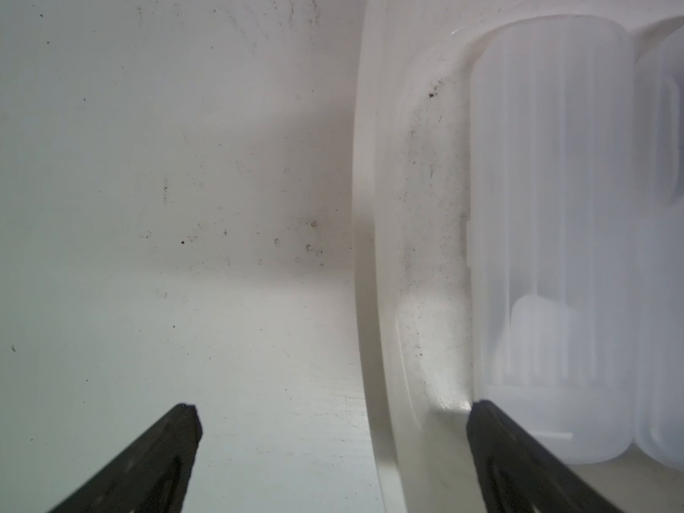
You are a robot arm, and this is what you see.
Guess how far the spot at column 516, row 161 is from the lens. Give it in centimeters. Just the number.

17.0

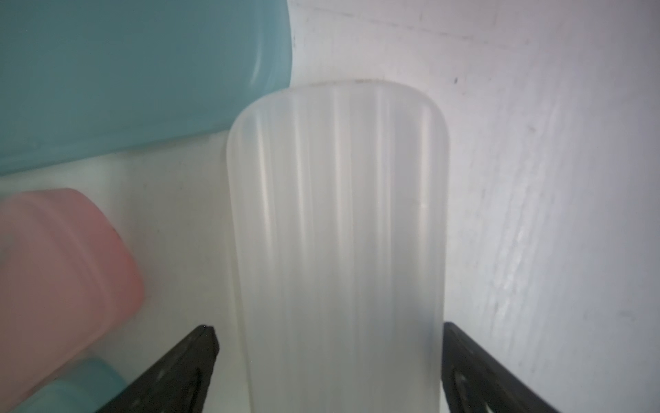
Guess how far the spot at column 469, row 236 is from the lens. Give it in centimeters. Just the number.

8.6

